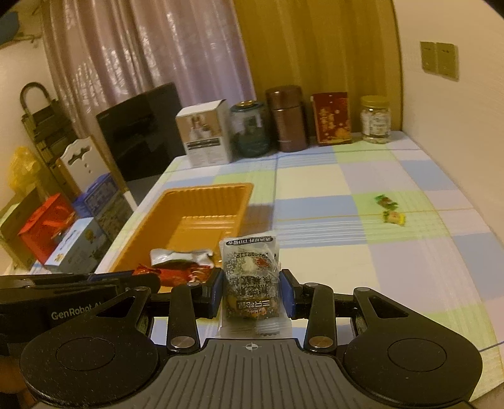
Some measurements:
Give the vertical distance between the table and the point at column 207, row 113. 17.4 centimetres
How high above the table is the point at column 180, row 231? 0.0 centimetres
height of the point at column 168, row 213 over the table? 3.6 centimetres
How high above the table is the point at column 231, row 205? 2.1 centimetres
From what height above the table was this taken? 30.0 centimetres
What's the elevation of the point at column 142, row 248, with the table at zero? 4.3 centimetres
